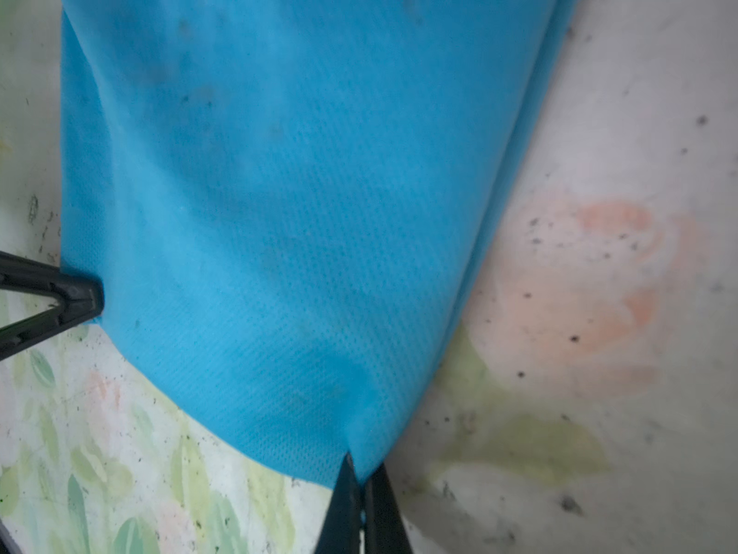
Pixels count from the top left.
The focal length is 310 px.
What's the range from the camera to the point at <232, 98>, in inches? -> The point at <232, 98> is at a depth of 3.9 in.
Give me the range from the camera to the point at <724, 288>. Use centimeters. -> The depth of the point at <724, 288> is 6.4 cm.
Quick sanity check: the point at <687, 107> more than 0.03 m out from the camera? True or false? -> True
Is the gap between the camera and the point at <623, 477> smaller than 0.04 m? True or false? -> False
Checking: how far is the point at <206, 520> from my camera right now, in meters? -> Relative to the camera, the point at <206, 520> sits at a depth of 0.130 m.
